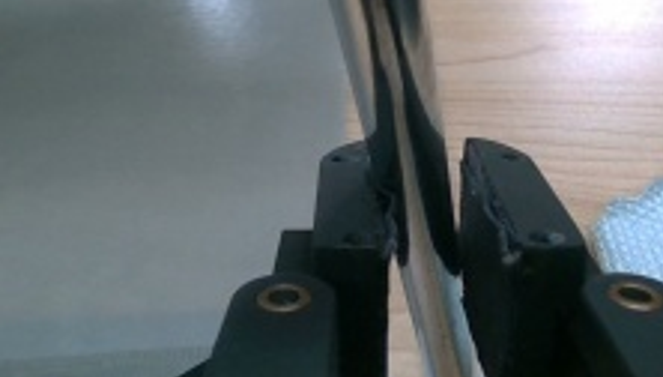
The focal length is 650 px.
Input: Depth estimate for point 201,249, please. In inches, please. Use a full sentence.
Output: The camera sees point 201,249 at a depth of 8.3 in.
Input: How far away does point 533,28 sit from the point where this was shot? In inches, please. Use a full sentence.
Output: In camera coordinates, point 533,28 has a depth of 9.9 in.
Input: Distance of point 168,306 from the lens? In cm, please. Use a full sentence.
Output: In this image, the depth of point 168,306 is roughly 20.1 cm.
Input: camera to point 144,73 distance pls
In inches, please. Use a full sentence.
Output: From the viewpoint of this photo, point 144,73 is 10.8 in away.
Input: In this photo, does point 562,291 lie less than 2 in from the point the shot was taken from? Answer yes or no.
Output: no
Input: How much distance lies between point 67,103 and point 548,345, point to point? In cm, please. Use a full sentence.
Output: In the real scene, point 67,103 and point 548,345 are separated by 24.2 cm, point to point.
